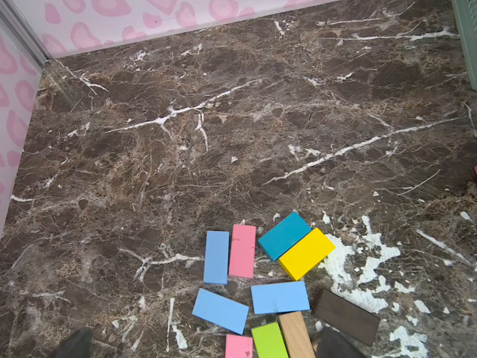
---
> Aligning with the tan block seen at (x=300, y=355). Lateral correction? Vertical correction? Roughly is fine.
right by 10 centimetres, then down by 15 centimetres
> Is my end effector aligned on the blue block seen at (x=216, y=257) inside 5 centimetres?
no
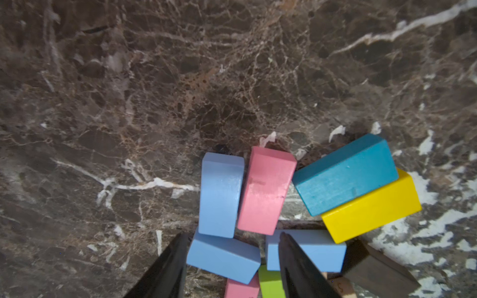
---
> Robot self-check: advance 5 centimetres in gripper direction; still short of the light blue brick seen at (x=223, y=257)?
no
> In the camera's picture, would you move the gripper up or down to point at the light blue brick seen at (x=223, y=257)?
down
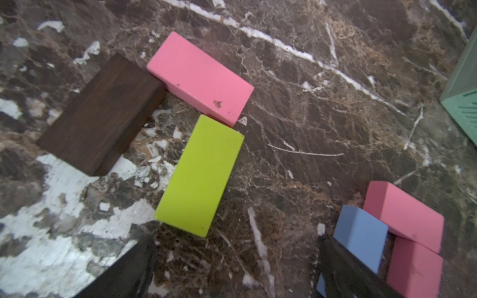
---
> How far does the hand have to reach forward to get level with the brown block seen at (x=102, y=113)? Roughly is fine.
~2 centimetres
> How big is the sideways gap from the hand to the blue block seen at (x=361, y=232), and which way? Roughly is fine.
right by 9 centimetres
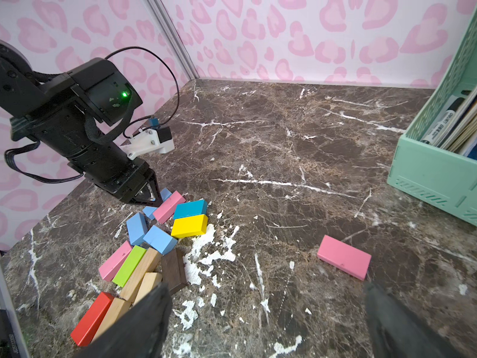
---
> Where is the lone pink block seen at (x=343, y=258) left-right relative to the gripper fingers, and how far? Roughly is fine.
right by 10 centimetres
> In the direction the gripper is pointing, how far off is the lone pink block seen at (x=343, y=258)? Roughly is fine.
~13 centimetres
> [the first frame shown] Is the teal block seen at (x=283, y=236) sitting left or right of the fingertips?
right
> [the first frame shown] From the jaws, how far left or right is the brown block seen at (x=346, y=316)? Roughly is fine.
right by 15 centimetres
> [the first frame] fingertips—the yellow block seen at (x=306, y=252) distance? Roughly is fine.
~22 centimetres
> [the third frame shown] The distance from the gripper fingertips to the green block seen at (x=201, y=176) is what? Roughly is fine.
~4 centimetres
